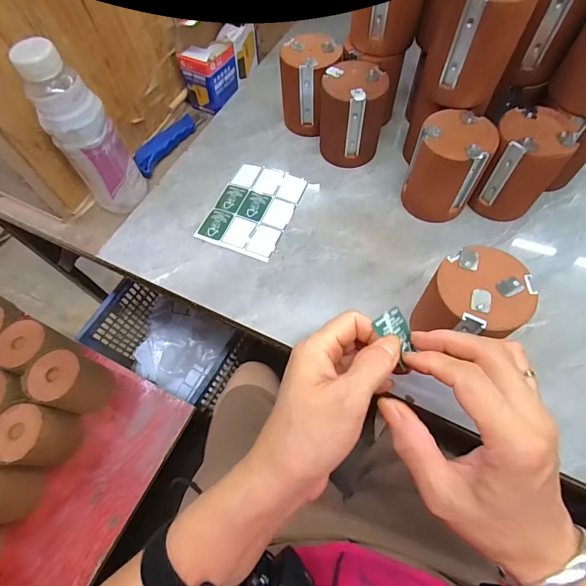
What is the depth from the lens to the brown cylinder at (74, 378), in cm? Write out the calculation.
Opposite edges: (26, 368), (113, 393)
Physical size across the line of sight: about 14.8 cm
Size in pixels = sqrt((113 - 26)^2 + (393 - 368)^2) = 91 px
Focal length: about 360 px
Depth = focal length * physical size / size in pixels = 360 * 14.8 / 91 = 58.5 cm
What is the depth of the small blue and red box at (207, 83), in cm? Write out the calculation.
Opposite edges: (213, 43), (213, 115)
Physical size across the line of sight: about 10.9 cm
Size in pixels = 115 - 43 = 72 px
Depth = focal length * physical size / size in pixels = 360 * 10.9 / 72 = 54.5 cm
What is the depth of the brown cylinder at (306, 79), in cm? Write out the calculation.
Opposite edges: (318, 33), (289, 130)
Physical size across the line of sight: about 13.9 cm
Size in pixels = sqrt((318 - 289)^2 + (130 - 33)^2) = 101 px
Depth = focal length * physical size / size in pixels = 360 * 13.9 / 101 = 49.5 cm
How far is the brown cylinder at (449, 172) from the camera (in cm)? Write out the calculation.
Opposite edges: (472, 112), (418, 219)
Physical size across the line of sight: about 13.9 cm
Size in pixels = sqrt((472 - 418)^2 + (219 - 112)^2) = 120 px
Depth = focal length * physical size / size in pixels = 360 * 13.9 / 120 = 41.7 cm
